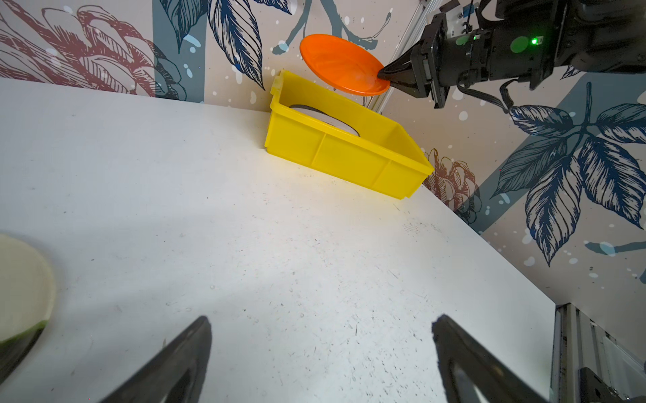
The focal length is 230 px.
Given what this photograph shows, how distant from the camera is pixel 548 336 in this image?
408 mm

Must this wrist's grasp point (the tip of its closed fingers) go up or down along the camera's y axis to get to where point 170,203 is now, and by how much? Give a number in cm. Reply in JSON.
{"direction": "up", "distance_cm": 4.3}

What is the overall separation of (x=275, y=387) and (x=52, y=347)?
16.4cm

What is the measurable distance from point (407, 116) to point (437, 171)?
0.647 feet

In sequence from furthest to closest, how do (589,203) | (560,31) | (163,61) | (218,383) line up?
1. (589,203)
2. (163,61)
3. (560,31)
4. (218,383)

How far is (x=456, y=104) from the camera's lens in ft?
2.118

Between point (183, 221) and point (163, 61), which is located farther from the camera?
point (163, 61)

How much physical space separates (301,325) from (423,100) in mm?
712

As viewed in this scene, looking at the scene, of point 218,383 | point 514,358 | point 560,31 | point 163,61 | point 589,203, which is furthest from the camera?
point 589,203

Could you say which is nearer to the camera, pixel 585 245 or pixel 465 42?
pixel 465 42

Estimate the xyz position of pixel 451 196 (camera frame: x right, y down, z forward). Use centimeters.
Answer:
(39.5, 0.0, 69.2)

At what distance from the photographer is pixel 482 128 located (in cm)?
60.6

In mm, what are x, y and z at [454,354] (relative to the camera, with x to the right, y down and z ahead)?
(48, 53, 81)

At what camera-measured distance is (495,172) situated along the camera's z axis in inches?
23.59

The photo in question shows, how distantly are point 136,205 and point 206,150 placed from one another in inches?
5.81

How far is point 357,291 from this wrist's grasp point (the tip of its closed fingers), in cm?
22.3

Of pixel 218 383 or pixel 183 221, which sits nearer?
pixel 218 383

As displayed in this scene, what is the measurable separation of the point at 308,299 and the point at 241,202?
15.9 cm

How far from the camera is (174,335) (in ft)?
0.629

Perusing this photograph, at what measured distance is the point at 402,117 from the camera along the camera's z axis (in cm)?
77.4

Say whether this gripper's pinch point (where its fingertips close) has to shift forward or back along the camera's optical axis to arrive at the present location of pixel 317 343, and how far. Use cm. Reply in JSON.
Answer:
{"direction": "forward", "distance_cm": 13.9}

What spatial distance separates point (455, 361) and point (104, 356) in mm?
231

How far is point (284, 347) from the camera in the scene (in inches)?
8.65

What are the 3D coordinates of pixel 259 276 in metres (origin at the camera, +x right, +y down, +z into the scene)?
(-0.071, 0.086, 0.261)

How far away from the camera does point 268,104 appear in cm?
60.1

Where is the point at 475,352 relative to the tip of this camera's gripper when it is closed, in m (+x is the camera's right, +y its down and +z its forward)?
(0.049, -0.004, -0.023)

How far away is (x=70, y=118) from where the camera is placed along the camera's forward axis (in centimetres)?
31.0
